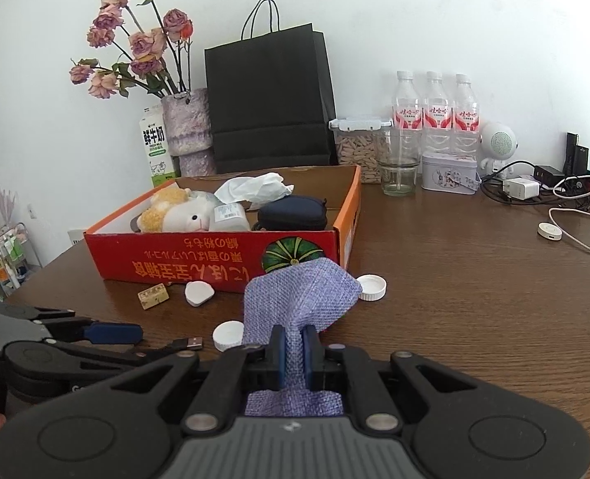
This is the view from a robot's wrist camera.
Prompt: Determine whether the spot at <137, 161> or the spot at <504, 148> is closer to the camera.
Response: the spot at <504, 148>

Prompt: Determine whether the spot at <247, 309> or the spot at <135, 429> is closer to the camera.
Response: the spot at <135, 429>

Prompt: Determine whether the spot at <187, 61> or the spot at <475, 80> is closer to the camera.
Response: the spot at <475, 80>

